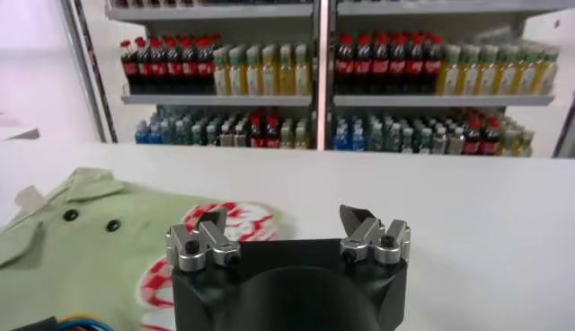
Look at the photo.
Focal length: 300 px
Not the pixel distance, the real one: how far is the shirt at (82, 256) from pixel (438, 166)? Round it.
49 cm.
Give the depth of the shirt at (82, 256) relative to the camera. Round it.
32 cm.
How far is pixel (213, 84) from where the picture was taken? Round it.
136 cm.
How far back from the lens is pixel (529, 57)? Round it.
117 cm.
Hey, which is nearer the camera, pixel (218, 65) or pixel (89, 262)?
Pixel (89, 262).
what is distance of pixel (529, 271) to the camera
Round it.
28 cm.
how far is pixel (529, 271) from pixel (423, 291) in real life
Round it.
11 cm.
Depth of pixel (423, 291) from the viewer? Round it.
26 cm.
